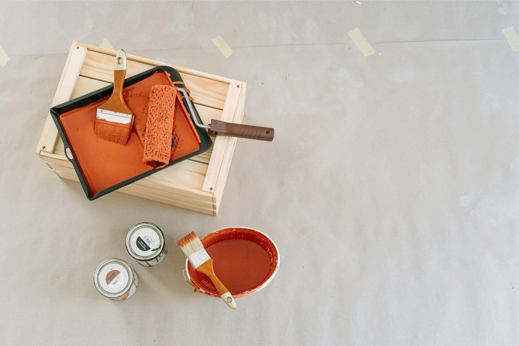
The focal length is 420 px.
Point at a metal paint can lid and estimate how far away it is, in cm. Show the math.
Position in the image: (113, 278)
Edges: (99, 292), (127, 263)
Span in pixels = √((127 − 99)² + (292 − 263)²) = 40 px
True span ≈ 9.5 cm
Distance = focal length × true span ÷ span in pixels = 420 × 9.5 ÷ 40 = 99.8 cm
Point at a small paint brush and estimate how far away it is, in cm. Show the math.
Position in the image: (116, 108)
Edges: (111, 141), (121, 49)
Span in pixels = √((121 − 111)² + (141 − 49)²) = 93 px
True span ≈ 19.9 cm
Distance = focal length × true span ÷ span in pixels = 420 × 19.9 ÷ 93 = 89.9 cm
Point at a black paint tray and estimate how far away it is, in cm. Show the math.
Position in the image: (105, 150)
Edges: (66, 155), (195, 108)
Span in pixels = √((195 − 66)² + (155 − 108)²) = 137 px
True span ≈ 30.1 cm
Distance = focal length × true span ÷ span in pixels = 420 × 30.1 ÷ 137 = 92.3 cm
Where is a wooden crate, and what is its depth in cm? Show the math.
Position in the image: (180, 176)
Edges: (59, 84), (229, 163)
Span in pixels = √((229 − 59)² + (163 − 84)²) = 187 px
True span ≈ 43.9 cm
Distance = focal length × true span ÷ span in pixels = 420 × 43.9 ÷ 187 = 98.6 cm
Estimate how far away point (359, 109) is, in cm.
123.4
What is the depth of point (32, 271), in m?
1.05
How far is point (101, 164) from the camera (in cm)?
90.7
